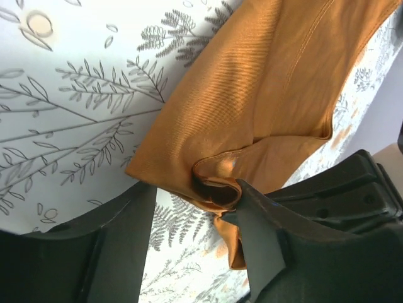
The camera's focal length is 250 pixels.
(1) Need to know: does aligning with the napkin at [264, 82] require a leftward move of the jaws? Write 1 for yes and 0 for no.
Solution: 0
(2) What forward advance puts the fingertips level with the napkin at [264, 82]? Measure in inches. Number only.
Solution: 3.1
